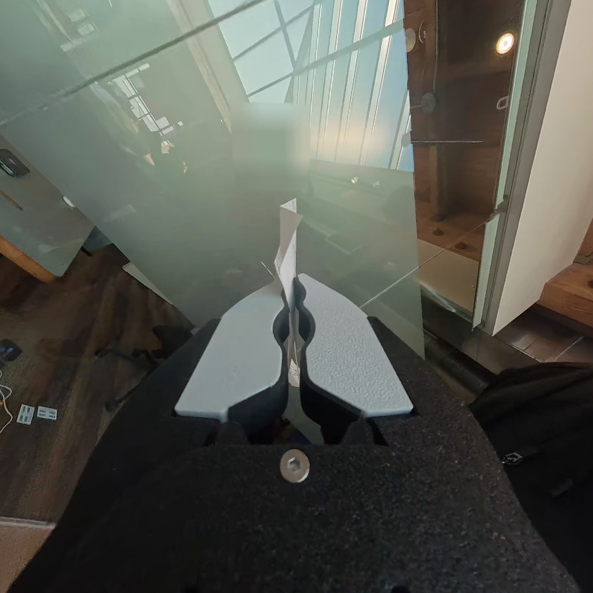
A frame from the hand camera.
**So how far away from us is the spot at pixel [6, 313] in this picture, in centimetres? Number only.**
131.0

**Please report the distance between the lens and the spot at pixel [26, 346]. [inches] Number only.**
51.3

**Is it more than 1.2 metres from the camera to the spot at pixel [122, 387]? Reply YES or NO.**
YES.

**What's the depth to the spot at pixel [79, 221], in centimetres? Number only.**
91.2

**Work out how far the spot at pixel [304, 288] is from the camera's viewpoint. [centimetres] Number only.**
11.3

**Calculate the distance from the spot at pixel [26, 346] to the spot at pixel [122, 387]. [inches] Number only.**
24.4

